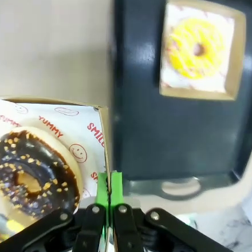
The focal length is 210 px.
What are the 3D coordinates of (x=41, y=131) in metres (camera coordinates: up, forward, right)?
(-0.004, 0.137, -0.059)

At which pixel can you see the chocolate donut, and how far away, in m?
(33, 172), 0.137 m

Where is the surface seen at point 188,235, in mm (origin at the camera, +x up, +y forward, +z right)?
(-48, 81, 28)

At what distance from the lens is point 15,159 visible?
137 millimetres

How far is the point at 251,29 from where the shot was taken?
0.970 feet

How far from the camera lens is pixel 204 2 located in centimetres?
26.8

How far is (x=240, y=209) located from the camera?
176.5cm

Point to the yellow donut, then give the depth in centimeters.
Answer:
[196,49], 26.9 centimeters

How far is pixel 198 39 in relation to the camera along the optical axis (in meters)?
0.264

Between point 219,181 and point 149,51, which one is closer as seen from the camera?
point 149,51

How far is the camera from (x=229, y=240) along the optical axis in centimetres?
204.4

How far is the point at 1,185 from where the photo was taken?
14.9 centimetres

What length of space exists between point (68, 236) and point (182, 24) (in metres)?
0.275

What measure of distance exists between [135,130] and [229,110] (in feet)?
0.593

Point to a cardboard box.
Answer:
(105,130)

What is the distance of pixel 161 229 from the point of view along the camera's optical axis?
88 millimetres

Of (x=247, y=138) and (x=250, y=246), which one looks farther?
(x=250, y=246)

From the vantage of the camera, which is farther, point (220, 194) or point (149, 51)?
point (220, 194)

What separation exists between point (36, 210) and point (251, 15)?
0.420 meters

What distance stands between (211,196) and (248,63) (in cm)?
31.1
